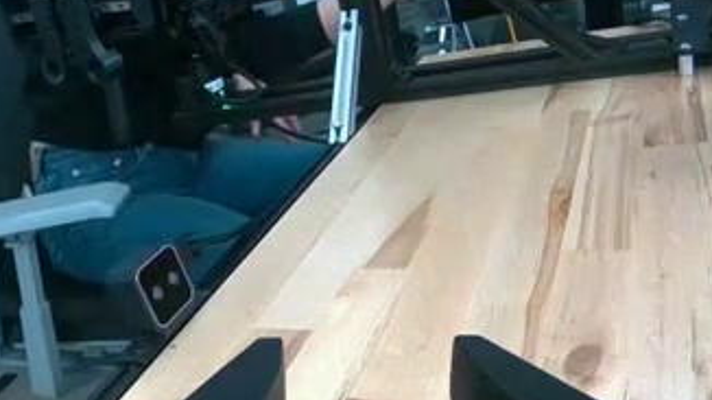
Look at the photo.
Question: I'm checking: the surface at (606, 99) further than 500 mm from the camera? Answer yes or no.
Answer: Yes.

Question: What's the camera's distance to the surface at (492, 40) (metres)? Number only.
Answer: 1.00

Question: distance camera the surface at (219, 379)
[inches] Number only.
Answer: 3

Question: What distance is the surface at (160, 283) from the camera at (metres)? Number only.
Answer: 0.44

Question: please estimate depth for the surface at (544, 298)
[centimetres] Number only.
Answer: 40

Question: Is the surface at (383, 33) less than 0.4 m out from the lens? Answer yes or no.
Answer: No.

